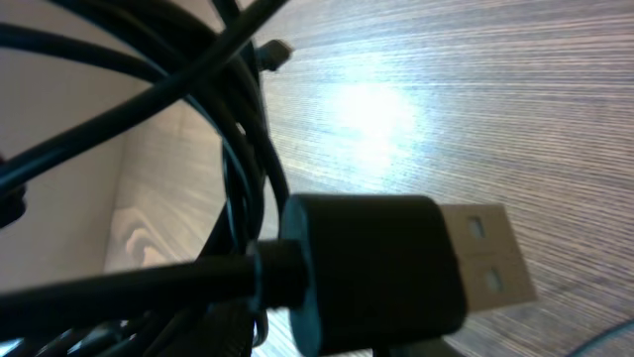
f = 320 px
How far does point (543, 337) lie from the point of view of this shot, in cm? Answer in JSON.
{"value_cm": 20.0}
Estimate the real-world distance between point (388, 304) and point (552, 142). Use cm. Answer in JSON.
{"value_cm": 20.3}
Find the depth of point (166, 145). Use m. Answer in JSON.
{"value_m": 0.581}
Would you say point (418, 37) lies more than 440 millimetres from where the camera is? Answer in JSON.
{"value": false}
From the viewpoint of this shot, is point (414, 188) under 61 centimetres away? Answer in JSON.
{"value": true}
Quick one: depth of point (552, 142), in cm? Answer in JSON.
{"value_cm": 20.5}
